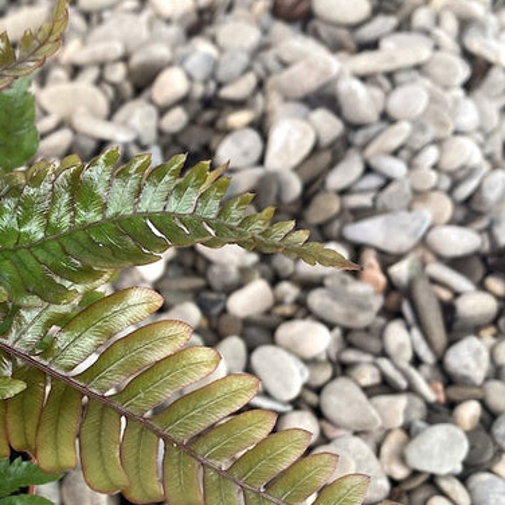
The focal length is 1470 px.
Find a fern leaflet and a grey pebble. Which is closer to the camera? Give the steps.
Fern leaflet: pixel (211, 457), depth ≈ 39.9 cm
Grey pebble: pixel (390, 231), depth ≈ 63.3 cm
Comparison: 39.9 < 63.3
Answer: fern leaflet
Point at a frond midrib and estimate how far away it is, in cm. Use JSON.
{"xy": [214, 465], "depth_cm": 39.9}
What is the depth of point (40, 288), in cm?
38.7
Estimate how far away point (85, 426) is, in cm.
40.4
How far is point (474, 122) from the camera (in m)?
0.674
